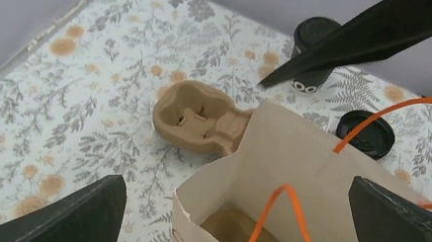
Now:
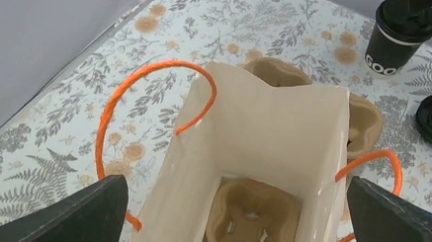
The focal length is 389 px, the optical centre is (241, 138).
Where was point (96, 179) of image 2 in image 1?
[11, 216]
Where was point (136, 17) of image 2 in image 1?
[52, 39]
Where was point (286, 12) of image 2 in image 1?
[209, 32]
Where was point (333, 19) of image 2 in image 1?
[256, 38]
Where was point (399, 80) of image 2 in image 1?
[320, 97]
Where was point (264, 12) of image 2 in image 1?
[187, 32]
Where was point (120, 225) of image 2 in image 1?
on the gripper
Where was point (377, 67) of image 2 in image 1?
[298, 86]
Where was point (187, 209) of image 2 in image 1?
out of view
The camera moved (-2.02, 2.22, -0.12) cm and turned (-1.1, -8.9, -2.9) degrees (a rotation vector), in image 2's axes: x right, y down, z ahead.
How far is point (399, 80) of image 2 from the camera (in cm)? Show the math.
Match in image 1: (320, 97)
Lens distortion: small
With the camera's turn undone = (320, 97) rotated by (1.1, 8.9, 2.9) degrees = (388, 93)
Shift in y = 93 - 80 = 13 px
Pixels from centre = 93 - 138 = -45 px
Depth = (focal length * move down - pixels from centre * move ahead) / shift = (389 * 2.22 - (-45) * (-0.12)) / 13 = (863.58 - 5.4) / 13 = 858.18 / 13 = 66.0 cm
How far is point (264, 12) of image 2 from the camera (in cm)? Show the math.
Match in image 1: (187, 32)
Lens distortion: small
With the camera's turn undone = (187, 32) rotated by (1.1, 8.9, 2.9) degrees = (253, 24)
Shift in y = 24 - 12 = 12 px
Pixels from centre = 24 - 138 = -114 px
Depth = (focal length * move down - pixels from centre * move ahead) / shift = (389 * 2.22 - (-114) * (-0.12)) / 12 = (863.58 - 13.68) / 12 = 849.9 / 12 = 70.8 cm
